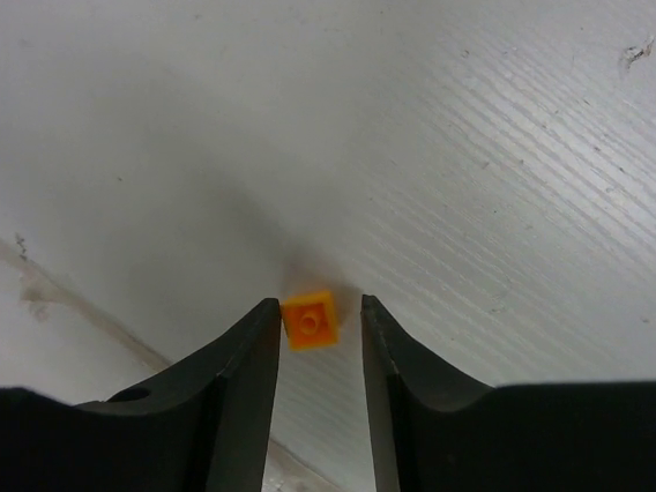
### How much is the distance from the spot at (x=604, y=46) to the spot at (x=632, y=240)? I need it in centimeters. Reply in plain English.
The real-world distance between the spot at (x=604, y=46) and the spot at (x=632, y=240) is approximately 6.1 centimetres.

### distance the spot at (x=224, y=14) and the spot at (x=337, y=215)
I need it in centimeters. Reply in plain English.
As the crow flies, the spot at (x=224, y=14) to the spot at (x=337, y=215) is 7.3 centimetres.

### I want to know how far the spot at (x=632, y=240) is from the camera. I need it in centimeters. Reply in plain English.
Seen from the camera, the spot at (x=632, y=240) lies at a depth of 14.3 centimetres.

### Looking at this photo, what's the depth of the spot at (x=337, y=215)? I need it in centimeters. Reply in plain English.
The spot at (x=337, y=215) appears at a camera distance of 15.1 centimetres.

